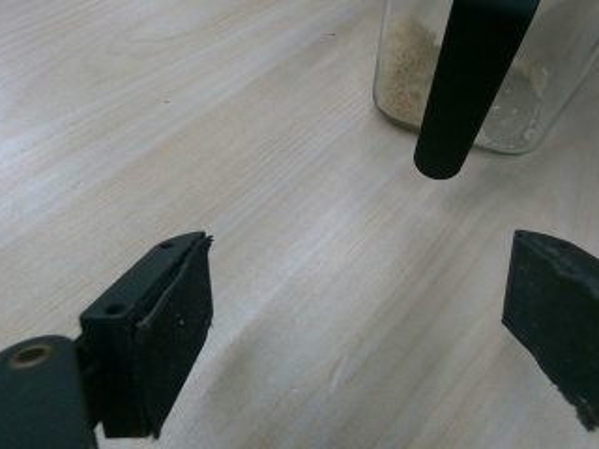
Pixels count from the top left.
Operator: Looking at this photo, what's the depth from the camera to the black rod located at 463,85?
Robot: 4 in
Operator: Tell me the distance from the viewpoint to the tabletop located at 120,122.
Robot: 7 in
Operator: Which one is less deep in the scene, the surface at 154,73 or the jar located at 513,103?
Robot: the jar located at 513,103
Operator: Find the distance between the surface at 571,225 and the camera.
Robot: 6 in
